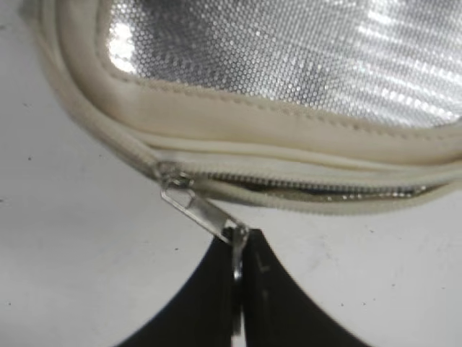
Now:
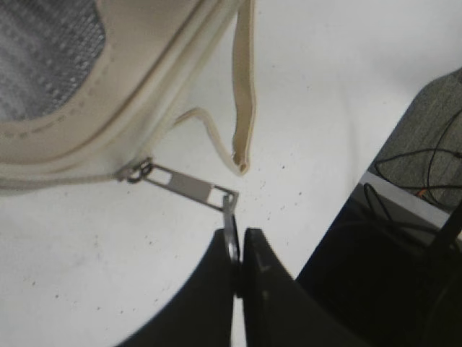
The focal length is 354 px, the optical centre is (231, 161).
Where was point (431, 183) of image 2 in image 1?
out of view
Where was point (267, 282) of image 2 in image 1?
on the gripper
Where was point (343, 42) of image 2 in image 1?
out of view
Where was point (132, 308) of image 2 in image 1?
[366, 298]
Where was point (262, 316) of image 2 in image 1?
on the gripper
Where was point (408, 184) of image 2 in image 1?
out of view
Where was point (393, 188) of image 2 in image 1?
out of view
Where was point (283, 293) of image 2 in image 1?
on the gripper
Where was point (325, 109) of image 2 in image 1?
out of view
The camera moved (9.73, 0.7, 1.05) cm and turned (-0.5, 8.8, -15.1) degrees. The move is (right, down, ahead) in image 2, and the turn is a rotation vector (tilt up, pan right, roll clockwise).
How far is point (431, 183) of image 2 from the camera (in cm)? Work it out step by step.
Match in image 1: out of view, so can't triangulate
Estimated depth ≈ 126.1 cm
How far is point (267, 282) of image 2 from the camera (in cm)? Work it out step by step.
Match in image 1: it moves with the camera, so can't triangulate
Estimated depth ≈ 8.4 cm
